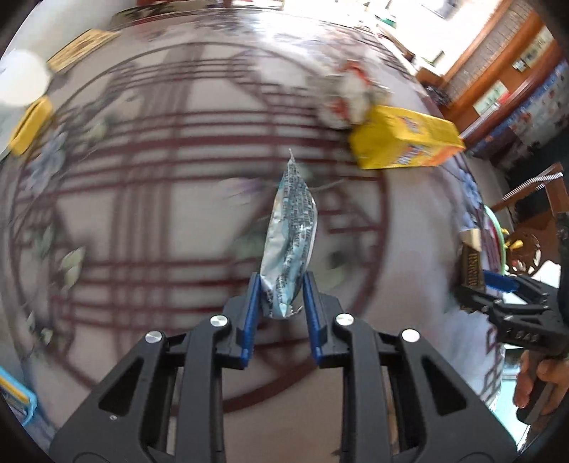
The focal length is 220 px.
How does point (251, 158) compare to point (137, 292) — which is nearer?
point (137, 292)

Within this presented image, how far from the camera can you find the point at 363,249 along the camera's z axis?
0.17 m

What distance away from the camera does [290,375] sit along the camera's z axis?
0.12 m

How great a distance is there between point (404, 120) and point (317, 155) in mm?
89

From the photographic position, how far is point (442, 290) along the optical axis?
175mm

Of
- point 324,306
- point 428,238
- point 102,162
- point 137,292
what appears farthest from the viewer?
point 428,238

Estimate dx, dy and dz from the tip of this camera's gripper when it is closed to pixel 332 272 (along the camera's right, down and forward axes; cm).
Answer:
(3.7, 0.1, 2.6)

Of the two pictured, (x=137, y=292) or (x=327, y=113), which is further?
(x=327, y=113)

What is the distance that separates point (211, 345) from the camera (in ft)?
0.20

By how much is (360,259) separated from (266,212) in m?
0.08

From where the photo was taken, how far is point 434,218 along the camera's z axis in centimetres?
20.2

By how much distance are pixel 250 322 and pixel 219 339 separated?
15 millimetres

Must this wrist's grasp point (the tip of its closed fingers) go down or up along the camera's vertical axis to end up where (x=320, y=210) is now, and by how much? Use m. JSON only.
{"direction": "up", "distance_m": 0.045}

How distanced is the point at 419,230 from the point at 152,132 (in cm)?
27.5

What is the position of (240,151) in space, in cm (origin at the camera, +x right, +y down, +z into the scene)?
(-3.5, -6.0, 17.5)

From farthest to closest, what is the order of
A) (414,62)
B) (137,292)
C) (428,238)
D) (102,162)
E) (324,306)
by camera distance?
(414,62) > (428,238) > (102,162) > (137,292) > (324,306)

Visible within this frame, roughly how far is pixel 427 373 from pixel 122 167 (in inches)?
9.05

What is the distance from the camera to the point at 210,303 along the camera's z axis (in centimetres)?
13.2

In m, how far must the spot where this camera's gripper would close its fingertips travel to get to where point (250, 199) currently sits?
0.07

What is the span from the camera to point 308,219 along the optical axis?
0.393 ft

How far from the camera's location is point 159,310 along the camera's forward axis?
0.12 m

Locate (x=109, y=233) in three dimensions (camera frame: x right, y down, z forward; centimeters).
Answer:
(-13.2, 0.7, 12.8)

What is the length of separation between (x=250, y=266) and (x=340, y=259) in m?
0.07

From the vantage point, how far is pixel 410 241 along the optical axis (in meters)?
0.18

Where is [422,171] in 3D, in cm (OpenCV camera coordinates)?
(17.0, -6.3, 22.3)

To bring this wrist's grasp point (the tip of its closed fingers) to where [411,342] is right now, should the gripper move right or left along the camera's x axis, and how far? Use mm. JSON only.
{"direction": "right", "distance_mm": 44}
